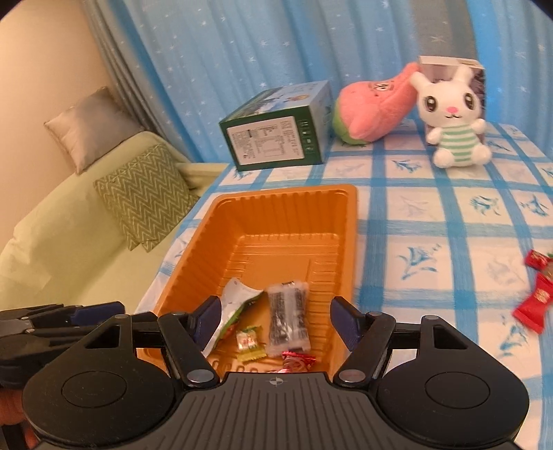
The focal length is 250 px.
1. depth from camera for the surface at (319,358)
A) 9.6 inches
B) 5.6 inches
A
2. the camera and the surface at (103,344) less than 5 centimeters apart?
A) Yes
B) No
B
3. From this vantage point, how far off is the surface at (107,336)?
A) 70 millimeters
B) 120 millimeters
A
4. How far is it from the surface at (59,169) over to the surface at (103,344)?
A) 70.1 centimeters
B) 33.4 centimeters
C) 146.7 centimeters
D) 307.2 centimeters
C
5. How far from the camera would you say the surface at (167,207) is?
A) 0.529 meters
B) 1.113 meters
B
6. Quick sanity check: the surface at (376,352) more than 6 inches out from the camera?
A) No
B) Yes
A
